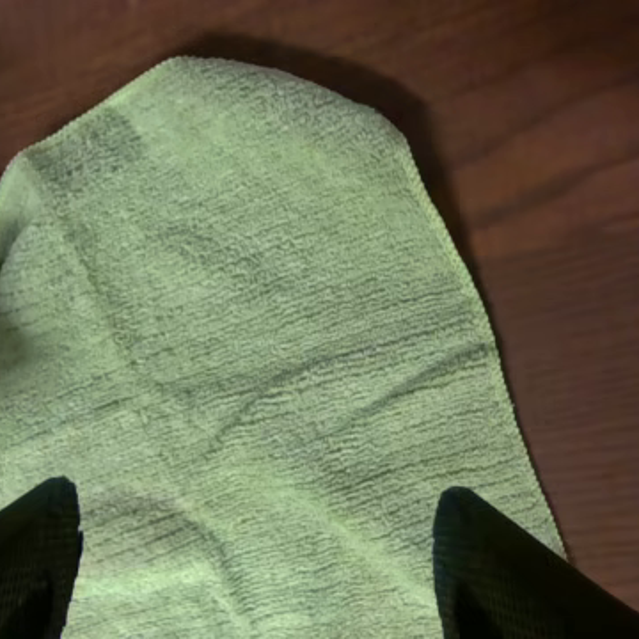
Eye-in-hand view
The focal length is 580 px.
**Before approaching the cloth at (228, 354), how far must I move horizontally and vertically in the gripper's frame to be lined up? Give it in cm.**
1.3 cm left, then 4.5 cm down

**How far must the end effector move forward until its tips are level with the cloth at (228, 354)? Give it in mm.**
Around 145 mm

